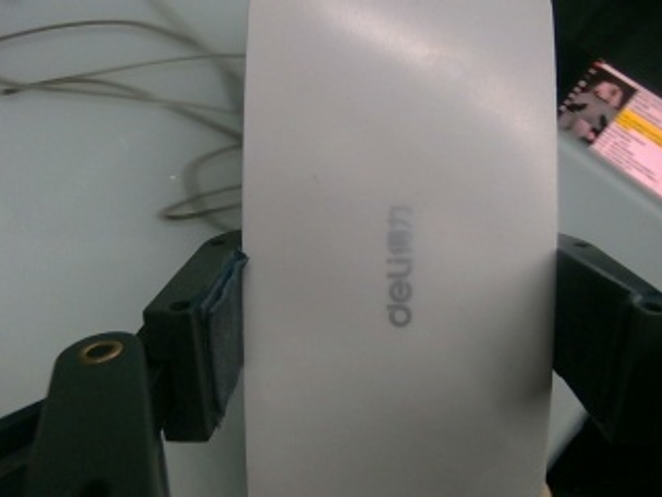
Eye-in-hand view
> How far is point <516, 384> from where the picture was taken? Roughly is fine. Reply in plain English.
Point <516, 384> is at a depth of 4 in.
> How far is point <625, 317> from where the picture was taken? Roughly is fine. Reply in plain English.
Point <625, 317> is at a depth of 3 in.
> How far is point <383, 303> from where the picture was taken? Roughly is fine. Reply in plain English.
Point <383, 303> is at a depth of 4 in.
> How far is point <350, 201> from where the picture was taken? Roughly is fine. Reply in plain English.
Point <350, 201> is at a depth of 4 in.
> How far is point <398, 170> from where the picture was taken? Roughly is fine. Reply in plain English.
Point <398, 170> is at a depth of 4 in.
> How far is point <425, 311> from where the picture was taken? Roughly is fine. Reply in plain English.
Point <425, 311> is at a depth of 4 in.
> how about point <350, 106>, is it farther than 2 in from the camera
yep
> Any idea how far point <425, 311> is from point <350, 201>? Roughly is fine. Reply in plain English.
The straight-line distance between point <425, 311> and point <350, 201> is 1 in.
